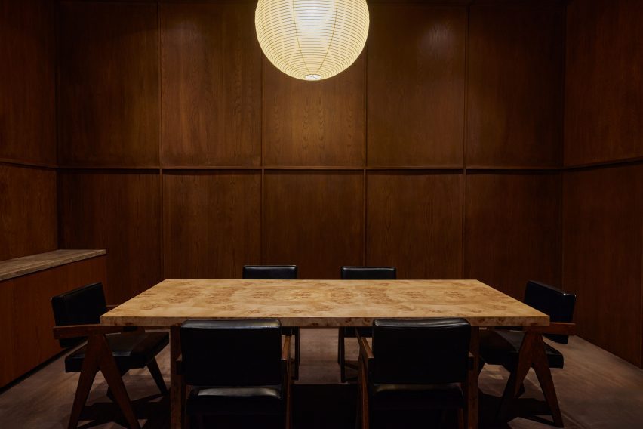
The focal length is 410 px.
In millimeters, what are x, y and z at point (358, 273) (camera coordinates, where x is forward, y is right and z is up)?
(3160, 282, -450)

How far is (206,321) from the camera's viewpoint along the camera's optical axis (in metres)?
1.77

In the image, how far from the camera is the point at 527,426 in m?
2.43

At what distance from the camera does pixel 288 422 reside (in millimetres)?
2070

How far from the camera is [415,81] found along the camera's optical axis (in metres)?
4.24

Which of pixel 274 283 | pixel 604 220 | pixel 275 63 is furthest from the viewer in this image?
pixel 604 220

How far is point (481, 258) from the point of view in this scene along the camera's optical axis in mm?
4316

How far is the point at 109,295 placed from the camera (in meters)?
4.27

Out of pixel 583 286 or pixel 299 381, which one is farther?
pixel 583 286

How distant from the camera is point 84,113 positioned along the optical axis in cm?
420

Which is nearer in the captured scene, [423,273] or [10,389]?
[10,389]

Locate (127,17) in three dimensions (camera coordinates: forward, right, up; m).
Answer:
(4.16, -1.97, 1.99)

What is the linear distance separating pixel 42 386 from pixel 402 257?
326 centimetres

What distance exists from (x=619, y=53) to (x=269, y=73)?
317 centimetres

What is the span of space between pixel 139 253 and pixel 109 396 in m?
1.85

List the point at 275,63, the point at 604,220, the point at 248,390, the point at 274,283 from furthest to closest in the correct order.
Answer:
the point at 604,220
the point at 274,283
the point at 275,63
the point at 248,390

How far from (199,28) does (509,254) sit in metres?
3.97

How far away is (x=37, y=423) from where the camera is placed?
2.45 meters

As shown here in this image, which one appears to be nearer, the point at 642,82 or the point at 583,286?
the point at 642,82

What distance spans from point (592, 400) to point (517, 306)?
120cm

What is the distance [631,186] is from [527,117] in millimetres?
1246

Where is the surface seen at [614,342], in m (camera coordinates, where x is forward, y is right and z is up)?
(3.57, 2.55, -1.11)

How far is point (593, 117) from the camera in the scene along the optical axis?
3.84m
